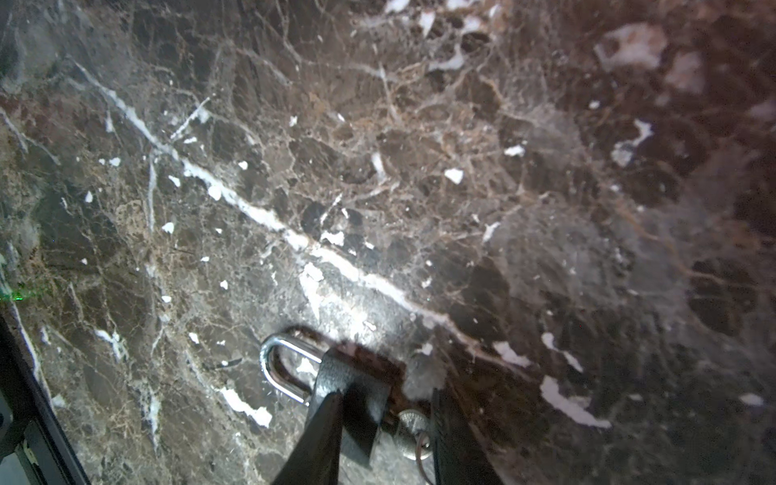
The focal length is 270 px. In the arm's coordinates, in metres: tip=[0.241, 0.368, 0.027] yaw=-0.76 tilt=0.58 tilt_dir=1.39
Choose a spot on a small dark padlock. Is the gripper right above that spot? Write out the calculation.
Small dark padlock: pixel (346, 376)
Spot straight below the gripper: (385, 401)
Error right in the picture ≈ -0.015 m
Error up in the picture ≈ 0.007 m
Picture right, in the arm's axes = (cos(yaw), sin(yaw)) = (cos(-0.76), sin(-0.76)) = (0.725, -0.689)
Picture up, in the arm's axes = (-sin(yaw), cos(yaw)) = (0.689, 0.725)
Move = error right * picture right + error up * picture up = -0.015 * (0.725, -0.689) + 0.007 * (0.689, 0.725) = (-0.006, 0.015) m
Target = tip + move = (0.241, 0.368) + (-0.006, 0.015) = (0.235, 0.383) m
Distance to move = sqrt((-0.006)^2 + 0.015^2) = 0.016 m
Lined up (within 0.02 m)? 0.016 < 0.02, so yes
